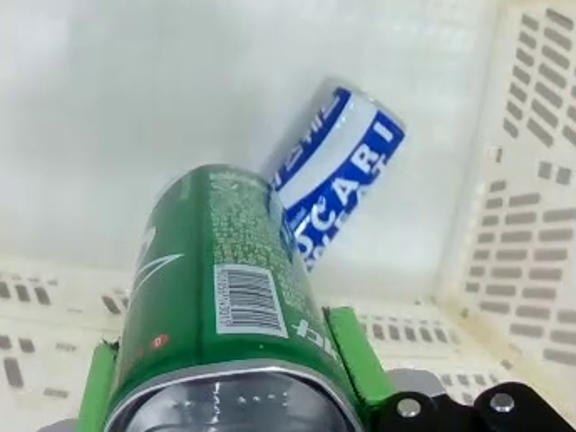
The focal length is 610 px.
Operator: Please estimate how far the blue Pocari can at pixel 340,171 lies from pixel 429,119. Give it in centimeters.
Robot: 9.1 cm
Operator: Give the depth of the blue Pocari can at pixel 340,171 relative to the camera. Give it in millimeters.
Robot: 370 mm
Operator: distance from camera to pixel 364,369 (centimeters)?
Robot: 12.4 cm
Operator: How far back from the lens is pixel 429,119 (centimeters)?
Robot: 41.6 cm
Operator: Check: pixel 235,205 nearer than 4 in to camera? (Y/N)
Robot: N
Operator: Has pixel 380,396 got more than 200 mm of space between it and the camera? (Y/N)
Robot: N
